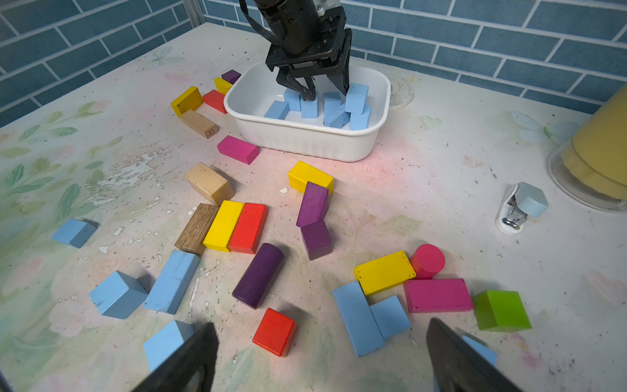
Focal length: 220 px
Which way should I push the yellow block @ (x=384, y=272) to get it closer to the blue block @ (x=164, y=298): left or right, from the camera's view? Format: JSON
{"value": "left"}
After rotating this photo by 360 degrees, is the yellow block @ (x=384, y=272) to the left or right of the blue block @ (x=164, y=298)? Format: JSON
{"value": "right"}
